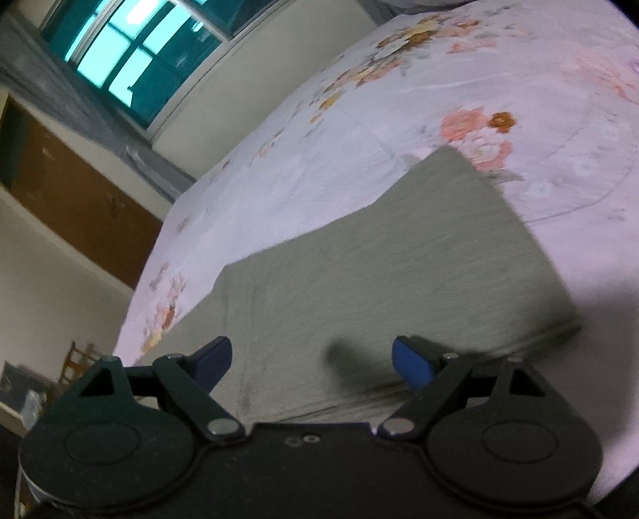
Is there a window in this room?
Yes, there is a window near the top left.

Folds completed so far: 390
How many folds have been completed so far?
390 folds

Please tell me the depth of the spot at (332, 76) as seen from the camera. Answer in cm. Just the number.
76.4

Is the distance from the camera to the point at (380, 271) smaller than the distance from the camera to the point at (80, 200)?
Yes.

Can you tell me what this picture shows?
A black gripper is in front of a folded grey-green cloth lying on a bed with a floral sheet, with a window and curtain in the background.

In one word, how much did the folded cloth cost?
Unknown

